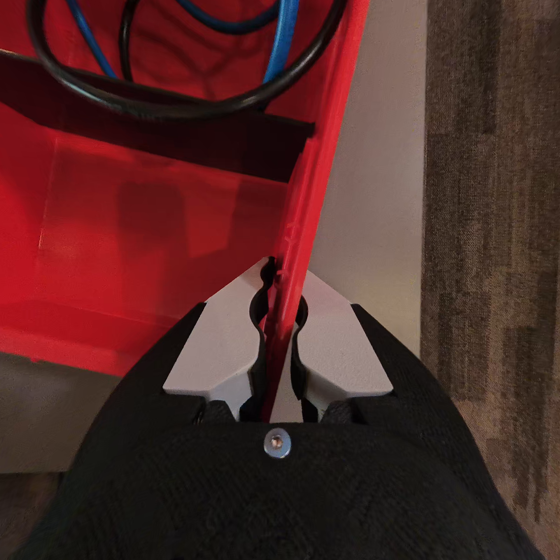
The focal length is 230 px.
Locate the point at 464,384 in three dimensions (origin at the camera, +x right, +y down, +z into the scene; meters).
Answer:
(0.718, 0.407, 0.913)

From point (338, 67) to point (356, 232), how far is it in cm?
11.6

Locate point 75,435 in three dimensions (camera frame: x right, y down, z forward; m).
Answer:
(-0.172, 0.130, 0.198)

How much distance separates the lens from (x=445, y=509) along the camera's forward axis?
1.62 inches

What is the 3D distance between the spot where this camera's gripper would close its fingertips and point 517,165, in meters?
1.195

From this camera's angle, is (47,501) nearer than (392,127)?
No

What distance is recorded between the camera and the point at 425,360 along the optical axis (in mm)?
908

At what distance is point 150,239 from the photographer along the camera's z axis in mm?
182

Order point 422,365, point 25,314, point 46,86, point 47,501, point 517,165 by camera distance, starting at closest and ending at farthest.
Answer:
point 422,365 → point 46,86 → point 25,314 → point 47,501 → point 517,165

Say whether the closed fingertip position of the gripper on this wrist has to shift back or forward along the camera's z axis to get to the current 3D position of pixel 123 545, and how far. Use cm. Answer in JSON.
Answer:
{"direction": "back", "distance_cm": 11.5}

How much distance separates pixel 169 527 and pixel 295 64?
136mm

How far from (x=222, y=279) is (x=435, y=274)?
944 millimetres

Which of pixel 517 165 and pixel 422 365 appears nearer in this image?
pixel 422 365

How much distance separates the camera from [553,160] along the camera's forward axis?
0.862 meters

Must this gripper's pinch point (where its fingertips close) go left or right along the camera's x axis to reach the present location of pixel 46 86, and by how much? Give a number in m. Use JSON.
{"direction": "left", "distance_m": 0.117}

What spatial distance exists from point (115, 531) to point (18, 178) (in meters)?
0.223

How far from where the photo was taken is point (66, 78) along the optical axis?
8.9 centimetres

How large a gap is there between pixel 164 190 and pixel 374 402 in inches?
7.55

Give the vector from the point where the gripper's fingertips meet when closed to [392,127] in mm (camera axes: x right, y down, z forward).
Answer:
(89, -107, 32)

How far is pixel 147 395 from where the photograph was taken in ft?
0.207

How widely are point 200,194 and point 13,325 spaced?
14.6cm

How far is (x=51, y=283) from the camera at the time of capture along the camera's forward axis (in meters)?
0.184

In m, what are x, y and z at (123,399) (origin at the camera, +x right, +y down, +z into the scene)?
(-0.041, 0.032, 0.062)

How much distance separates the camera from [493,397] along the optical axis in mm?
915

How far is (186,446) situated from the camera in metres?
0.050

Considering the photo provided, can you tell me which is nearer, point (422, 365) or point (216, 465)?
point (216, 465)

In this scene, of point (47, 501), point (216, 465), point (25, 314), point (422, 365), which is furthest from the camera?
point (47, 501)
